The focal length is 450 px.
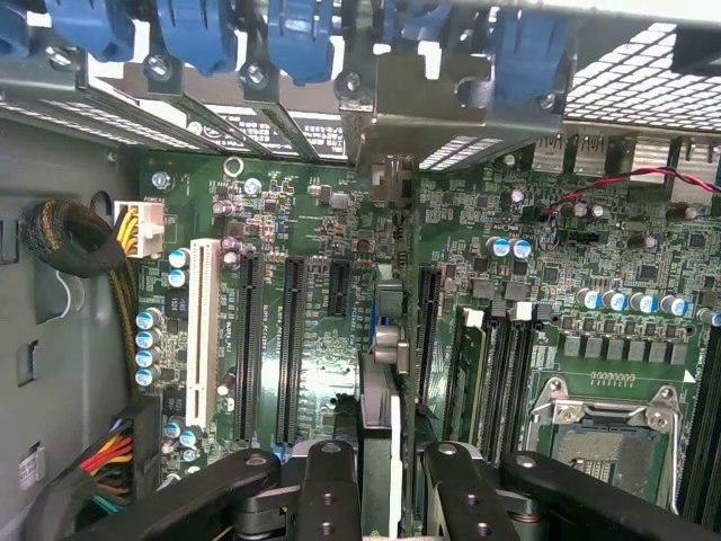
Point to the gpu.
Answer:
(381, 389)

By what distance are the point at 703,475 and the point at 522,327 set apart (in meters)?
0.126

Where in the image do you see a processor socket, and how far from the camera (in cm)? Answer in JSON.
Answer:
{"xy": [596, 434], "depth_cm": 21.7}

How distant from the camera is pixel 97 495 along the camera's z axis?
0.583 ft

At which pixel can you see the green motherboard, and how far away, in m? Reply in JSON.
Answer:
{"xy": [316, 225], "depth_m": 0.206}

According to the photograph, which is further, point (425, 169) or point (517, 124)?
point (425, 169)

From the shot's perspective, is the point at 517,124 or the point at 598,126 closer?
the point at 517,124

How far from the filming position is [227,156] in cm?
20.2

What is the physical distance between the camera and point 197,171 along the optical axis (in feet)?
0.664

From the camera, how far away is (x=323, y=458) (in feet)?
0.329

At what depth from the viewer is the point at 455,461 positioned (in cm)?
9.7

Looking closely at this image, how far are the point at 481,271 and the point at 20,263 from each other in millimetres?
181

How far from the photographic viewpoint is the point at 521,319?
0.632ft

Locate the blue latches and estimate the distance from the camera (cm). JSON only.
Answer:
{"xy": [203, 34], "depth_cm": 7.8}

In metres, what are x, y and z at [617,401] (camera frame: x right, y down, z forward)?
(0.127, 0.062, 0.216)

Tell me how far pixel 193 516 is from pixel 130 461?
0.142 m

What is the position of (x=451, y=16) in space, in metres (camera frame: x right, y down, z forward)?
(0.017, -0.049, 0.084)

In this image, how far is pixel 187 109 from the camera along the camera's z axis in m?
0.112

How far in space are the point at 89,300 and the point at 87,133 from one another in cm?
7.0

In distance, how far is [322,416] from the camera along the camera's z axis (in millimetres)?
216

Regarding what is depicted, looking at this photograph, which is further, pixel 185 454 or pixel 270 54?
pixel 185 454
